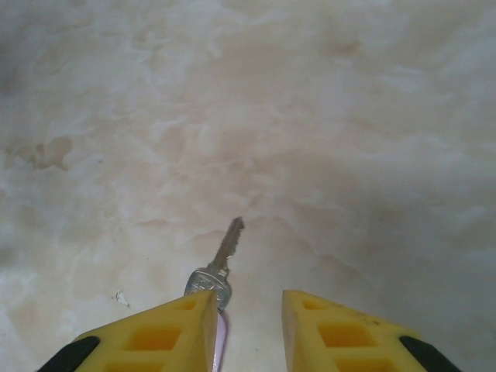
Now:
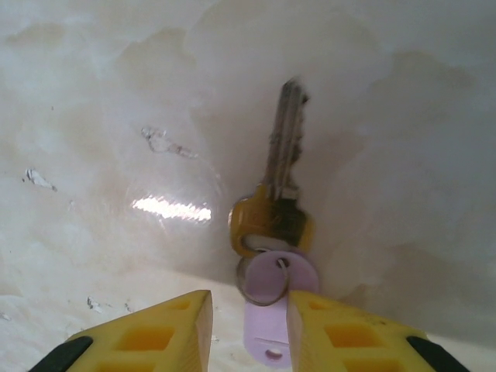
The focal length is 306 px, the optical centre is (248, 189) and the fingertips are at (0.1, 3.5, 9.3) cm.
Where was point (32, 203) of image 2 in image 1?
[110, 314]
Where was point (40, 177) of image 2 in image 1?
[123, 297]
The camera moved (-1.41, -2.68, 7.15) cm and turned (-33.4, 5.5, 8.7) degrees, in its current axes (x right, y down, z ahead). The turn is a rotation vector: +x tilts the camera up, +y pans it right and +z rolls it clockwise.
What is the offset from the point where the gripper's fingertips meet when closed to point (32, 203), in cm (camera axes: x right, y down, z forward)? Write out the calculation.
Same point in image 1: (110, 314)
Lens distortion: small
Corrected for the turn = (110, 314) rotated by (33.4, -5.5, -8.7) degrees = (92, 151)
Shift in x = 92 - 32 = 60 px
Pixels from centre = 92 - 248 = -156 px
Depth = (focal length × move right - pixels from centre × move ahead) / shift = (306 × (-1.41) - (-156) × 7.15) / 60 = (-431.46 - (-1115.4)) / 60 = 683.94 / 60 = 11.4 cm
Right of the camera = (x - centre x) × depth / focal length = (32 - 248) × 11.4 / 306 = -8.0 cm
Down from the camera = (y - centre y) × depth / focal length = (203 - 189) × 11.4 / 306 = 0.5 cm
Offset = (right, down, depth) - fingertips = (-8.0, 0.5, 11.4) - (0.1, 3.5, 9.3) = (-8.1, -3.0, 2.1) cm
Would the fingertips close on that exact spot? no
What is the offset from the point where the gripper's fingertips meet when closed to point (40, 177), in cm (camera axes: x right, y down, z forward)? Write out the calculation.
Same point in image 1: (123, 297)
Lens distortion: small
Corrected for the turn = (123, 297) rotated by (33.4, -5.5, -8.7) degrees = (98, 134)
Shift in x = 98 - 40 = 58 px
Pixels from centre = 98 - 248 = -150 px
Depth = (focal length × move right - pixels from centre × move ahead) / shift = (306 × (-1.41) - (-150) × 7.15) / 58 = (-431.46 - (-1072.5)) / 58 = 641.04 / 58 = 11.1 cm
Right of the camera = (x - centre x) × depth / focal length = (40 - 248) × 11.1 / 306 = -7.5 cm
Down from the camera = (y - centre y) × depth / focal length = (177 - 189) × 11.1 / 306 = -0.4 cm
Offset = (right, down, depth) - fingertips = (-7.5, -0.4, 11.1) - (0.1, 3.5, 9.3) = (-7.6, -3.9, 1.8) cm
Would the fingertips close on that exact spot? no
